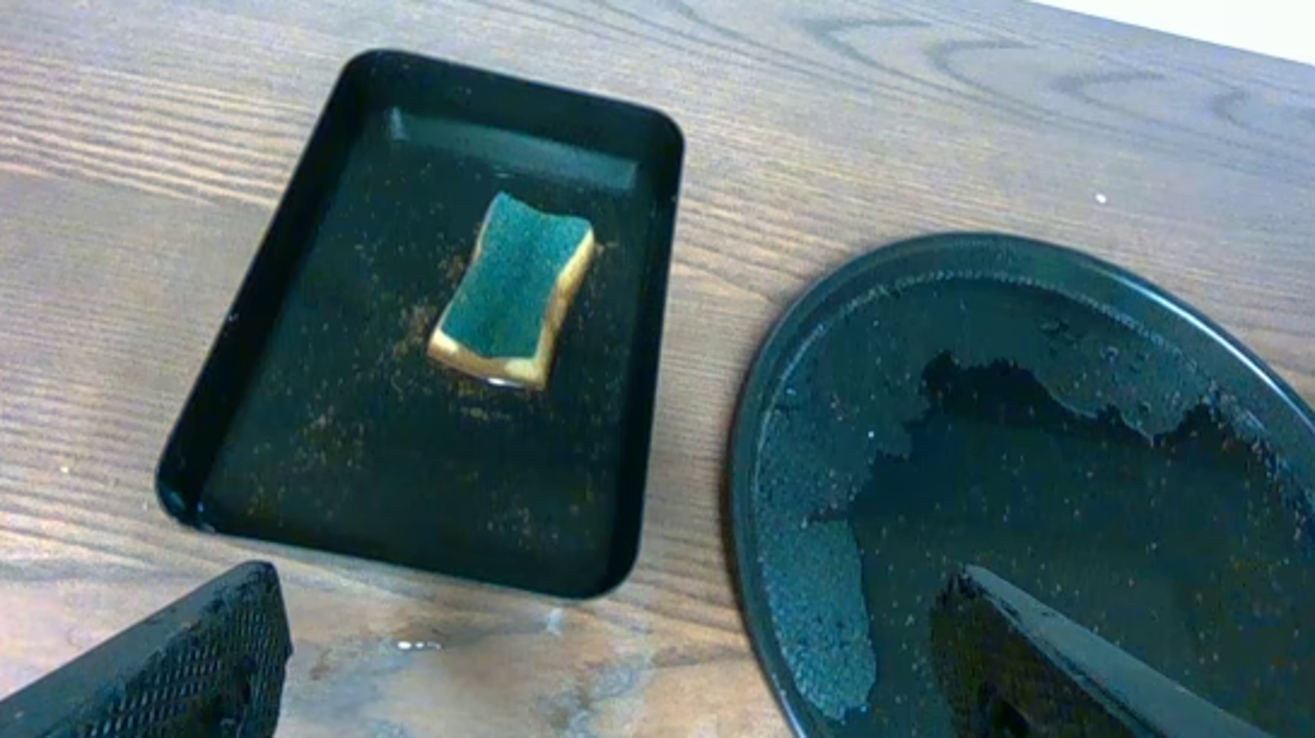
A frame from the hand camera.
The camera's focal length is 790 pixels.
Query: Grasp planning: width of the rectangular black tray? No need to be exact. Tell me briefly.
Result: Side to side, the width of the rectangular black tray is about 8in.
